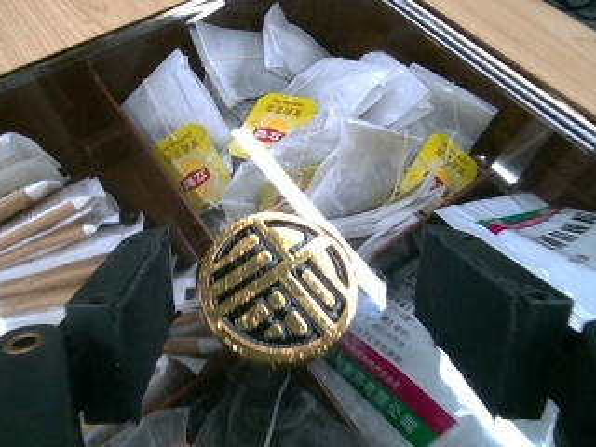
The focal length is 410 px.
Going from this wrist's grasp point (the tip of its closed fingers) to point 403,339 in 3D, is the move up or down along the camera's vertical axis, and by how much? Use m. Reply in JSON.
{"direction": "down", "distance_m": 0.028}

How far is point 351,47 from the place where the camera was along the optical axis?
20.3cm

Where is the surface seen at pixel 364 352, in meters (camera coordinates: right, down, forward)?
(0.021, 0.041, 0.130)

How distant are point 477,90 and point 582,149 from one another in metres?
0.043

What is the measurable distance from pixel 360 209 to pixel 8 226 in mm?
125

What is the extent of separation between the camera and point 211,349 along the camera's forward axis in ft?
0.344

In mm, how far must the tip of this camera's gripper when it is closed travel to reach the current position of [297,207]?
31

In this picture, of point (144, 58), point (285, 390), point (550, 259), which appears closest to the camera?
point (285, 390)

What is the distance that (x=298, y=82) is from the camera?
17.0 cm

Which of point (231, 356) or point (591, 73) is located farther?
point (591, 73)

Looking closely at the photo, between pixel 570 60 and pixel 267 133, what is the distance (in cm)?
21.6

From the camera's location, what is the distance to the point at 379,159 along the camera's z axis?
0.495 feet

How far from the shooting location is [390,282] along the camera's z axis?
6.13 inches

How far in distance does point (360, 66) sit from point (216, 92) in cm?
5.9

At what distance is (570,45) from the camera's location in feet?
0.878

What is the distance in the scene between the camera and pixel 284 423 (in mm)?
96

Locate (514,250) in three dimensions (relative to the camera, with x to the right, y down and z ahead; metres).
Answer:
(0.063, 0.008, 0.124)

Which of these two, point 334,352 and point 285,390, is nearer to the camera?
point 285,390

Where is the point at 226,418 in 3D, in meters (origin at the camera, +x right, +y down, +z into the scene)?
(-0.018, 0.048, 0.099)

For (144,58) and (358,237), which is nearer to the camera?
(358,237)

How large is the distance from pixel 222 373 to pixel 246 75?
119 millimetres

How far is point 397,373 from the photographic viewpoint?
12.1 cm

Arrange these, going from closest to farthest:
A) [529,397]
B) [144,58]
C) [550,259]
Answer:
[529,397]
[550,259]
[144,58]

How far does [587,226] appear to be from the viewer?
0.144m

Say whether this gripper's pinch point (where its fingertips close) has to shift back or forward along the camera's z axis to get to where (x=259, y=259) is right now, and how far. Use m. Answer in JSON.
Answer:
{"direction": "back", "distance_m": 0.028}

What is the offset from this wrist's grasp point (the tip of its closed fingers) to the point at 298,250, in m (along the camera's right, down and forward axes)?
(0.002, -0.003, -0.026)

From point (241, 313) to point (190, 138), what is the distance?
0.310 ft
